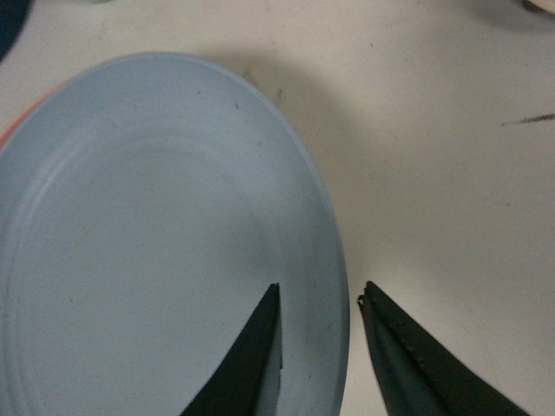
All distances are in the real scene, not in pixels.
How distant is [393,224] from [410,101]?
0.058 m

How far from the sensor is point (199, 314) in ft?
0.507

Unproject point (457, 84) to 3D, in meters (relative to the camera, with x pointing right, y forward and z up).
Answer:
(0.080, 0.153, 0.057)

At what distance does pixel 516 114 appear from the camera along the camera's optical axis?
0.472 ft

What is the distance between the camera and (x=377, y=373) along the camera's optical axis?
0.092 meters

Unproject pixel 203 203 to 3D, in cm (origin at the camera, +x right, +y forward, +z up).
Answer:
(-3.5, 16.4, 0.4)

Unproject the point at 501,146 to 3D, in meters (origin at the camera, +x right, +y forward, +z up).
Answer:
(0.094, 0.143, 0.027)

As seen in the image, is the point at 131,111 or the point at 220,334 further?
the point at 131,111

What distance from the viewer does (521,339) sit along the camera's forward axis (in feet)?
0.438

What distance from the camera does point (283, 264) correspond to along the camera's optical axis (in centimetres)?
14.5

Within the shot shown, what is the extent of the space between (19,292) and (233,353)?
173 millimetres

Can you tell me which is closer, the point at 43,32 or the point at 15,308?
the point at 15,308

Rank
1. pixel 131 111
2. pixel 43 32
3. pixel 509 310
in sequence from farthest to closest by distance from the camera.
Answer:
pixel 43 32
pixel 131 111
pixel 509 310

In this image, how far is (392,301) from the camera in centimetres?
9.0

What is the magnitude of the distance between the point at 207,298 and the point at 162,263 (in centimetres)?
3.0

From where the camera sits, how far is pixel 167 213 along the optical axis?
17.0cm

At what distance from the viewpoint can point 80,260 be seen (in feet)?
0.597

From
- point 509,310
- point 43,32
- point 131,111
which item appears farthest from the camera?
point 43,32

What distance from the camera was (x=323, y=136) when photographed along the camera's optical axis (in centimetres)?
17.0

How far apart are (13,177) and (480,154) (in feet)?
0.757

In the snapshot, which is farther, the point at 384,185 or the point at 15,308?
the point at 15,308

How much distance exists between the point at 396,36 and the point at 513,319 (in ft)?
0.449

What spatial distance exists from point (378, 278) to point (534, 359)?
6.4 cm
